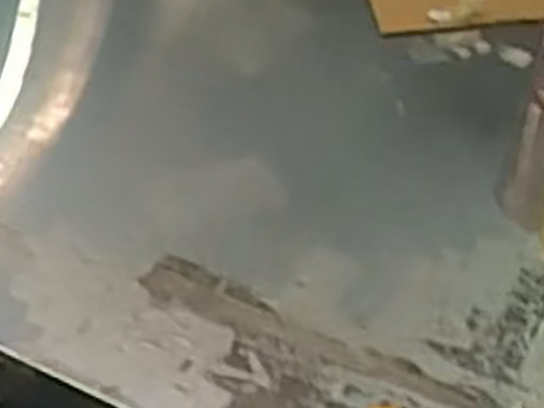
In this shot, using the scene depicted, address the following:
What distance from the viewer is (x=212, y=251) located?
101.8cm

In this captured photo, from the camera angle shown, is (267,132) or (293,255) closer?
(293,255)

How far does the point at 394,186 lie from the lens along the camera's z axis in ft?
3.49

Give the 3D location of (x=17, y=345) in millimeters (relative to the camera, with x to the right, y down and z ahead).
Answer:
(-216, 121, 958)

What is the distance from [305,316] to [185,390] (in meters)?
0.12

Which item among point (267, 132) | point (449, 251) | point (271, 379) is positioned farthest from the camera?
point (267, 132)

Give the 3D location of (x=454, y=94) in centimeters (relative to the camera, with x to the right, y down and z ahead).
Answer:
(19.1, -11.4, 117.5)

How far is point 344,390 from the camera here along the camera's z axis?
2.971 feet

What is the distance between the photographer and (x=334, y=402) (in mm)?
897

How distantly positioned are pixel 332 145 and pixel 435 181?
105mm

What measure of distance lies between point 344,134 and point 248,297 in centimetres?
21.3

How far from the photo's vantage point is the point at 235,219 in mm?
1040

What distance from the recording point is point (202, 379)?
914 millimetres

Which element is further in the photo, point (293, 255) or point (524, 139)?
point (524, 139)

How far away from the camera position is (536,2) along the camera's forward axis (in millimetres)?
1267

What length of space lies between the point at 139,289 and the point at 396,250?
0.757 feet

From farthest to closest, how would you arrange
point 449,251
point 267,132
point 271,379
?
point 267,132 → point 449,251 → point 271,379

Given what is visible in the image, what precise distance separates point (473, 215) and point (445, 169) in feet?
0.21

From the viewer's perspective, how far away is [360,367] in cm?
91.8

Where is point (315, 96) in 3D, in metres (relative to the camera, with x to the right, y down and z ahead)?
(0.044, -0.108, 1.133)

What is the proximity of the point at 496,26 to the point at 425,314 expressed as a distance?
17.42 inches

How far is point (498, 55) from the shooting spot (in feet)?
3.94
